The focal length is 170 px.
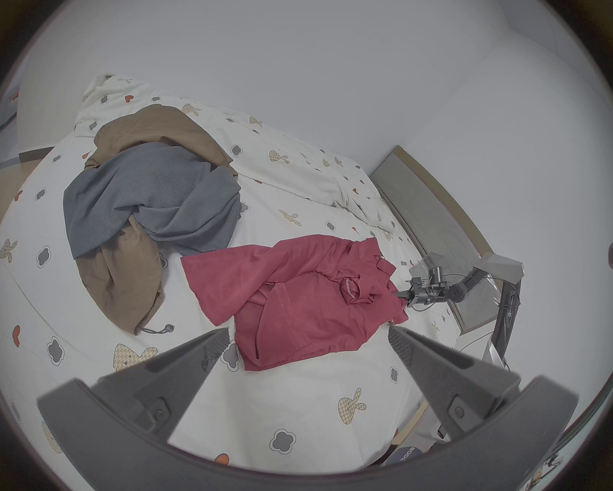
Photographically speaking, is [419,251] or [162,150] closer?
[162,150]

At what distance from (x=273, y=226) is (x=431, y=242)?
1.131m

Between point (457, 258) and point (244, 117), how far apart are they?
1.514 m

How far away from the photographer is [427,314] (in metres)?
0.647

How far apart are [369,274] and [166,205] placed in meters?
0.535

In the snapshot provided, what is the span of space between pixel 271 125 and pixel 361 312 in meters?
1.038

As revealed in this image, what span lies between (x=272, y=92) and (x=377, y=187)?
110.8cm

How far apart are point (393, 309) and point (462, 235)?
0.907 m

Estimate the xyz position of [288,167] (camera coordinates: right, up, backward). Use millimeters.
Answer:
(-70, 300, -616)

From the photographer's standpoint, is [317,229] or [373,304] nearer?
[373,304]

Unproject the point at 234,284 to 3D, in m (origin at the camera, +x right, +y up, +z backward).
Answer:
(-0.122, -0.066, -0.271)

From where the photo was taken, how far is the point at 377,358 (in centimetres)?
37.7

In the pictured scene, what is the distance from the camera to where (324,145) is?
107.7 centimetres

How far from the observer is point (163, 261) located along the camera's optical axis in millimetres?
260

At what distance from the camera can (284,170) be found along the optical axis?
61.0 centimetres

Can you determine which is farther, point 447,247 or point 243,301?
point 447,247

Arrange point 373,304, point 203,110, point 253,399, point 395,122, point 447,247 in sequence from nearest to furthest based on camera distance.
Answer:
1. point 253,399
2. point 373,304
3. point 203,110
4. point 447,247
5. point 395,122

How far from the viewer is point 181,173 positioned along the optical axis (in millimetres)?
242

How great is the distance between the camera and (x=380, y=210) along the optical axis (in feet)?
2.943

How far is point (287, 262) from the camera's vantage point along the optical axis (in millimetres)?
340

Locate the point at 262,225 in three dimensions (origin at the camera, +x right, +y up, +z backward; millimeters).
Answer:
(-120, 54, -448)

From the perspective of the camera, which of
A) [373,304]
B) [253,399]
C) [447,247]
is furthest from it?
[447,247]

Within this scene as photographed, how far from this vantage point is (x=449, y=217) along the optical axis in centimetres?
92.4
